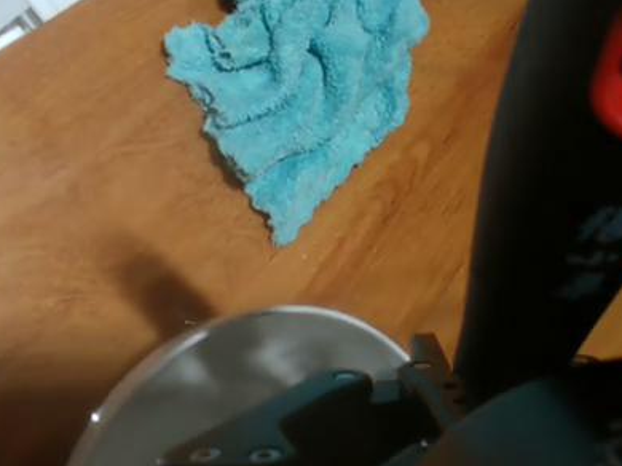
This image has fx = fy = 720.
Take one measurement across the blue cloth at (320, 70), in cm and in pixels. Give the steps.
True size ≈ 14.7 cm
Endpoints: (168, 70), (409, 70)
Size in the image = 409 − 168 = 241 px
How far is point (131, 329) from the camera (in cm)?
35.2
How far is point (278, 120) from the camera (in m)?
0.38
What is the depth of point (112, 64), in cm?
36.8
